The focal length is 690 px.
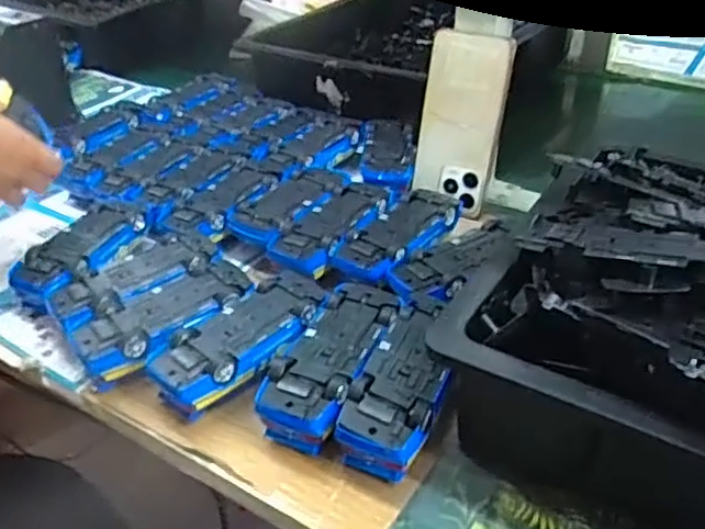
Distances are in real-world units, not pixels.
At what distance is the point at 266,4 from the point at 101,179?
0.706 metres

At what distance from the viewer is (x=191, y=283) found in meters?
0.513

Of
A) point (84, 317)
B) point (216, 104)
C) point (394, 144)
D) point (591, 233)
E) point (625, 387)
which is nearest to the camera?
point (625, 387)

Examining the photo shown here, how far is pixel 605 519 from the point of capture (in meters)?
0.392

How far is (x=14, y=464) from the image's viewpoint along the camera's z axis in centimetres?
73.5

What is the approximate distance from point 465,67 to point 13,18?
0.499 meters

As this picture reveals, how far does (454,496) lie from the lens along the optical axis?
0.405 meters

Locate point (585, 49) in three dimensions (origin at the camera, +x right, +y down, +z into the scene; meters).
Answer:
(0.350, -0.322, 1.032)

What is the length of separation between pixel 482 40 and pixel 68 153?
1.460 ft

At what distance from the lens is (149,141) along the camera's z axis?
0.731 m

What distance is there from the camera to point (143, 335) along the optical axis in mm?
472

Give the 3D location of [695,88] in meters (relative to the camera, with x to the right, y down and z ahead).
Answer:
(0.476, -0.245, 0.957)

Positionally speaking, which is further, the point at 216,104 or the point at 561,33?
the point at 561,33

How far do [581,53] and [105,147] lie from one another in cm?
70.7

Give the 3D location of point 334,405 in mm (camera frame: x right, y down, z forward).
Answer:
(-11, 85, 414)

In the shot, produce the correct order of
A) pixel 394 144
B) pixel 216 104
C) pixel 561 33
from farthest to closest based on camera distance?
pixel 561 33, pixel 216 104, pixel 394 144

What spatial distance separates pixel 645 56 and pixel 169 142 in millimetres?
757

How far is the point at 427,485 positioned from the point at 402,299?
0.134m

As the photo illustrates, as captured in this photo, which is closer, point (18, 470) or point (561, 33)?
point (18, 470)

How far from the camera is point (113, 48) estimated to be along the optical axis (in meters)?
1.070

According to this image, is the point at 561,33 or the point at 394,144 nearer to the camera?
the point at 394,144

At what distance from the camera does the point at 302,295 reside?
0.498 meters

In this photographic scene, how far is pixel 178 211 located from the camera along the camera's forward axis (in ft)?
2.004
